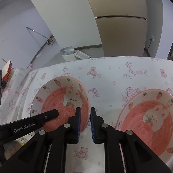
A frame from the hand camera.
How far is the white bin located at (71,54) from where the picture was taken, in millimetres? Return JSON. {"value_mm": 1245}
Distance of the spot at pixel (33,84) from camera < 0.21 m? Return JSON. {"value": false}
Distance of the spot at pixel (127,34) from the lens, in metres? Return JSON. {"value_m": 0.630}
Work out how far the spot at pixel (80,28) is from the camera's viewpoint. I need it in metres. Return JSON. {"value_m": 1.138}
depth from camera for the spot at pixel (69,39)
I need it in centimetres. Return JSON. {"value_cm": 135.6}
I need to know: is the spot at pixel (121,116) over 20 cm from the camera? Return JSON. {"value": false}
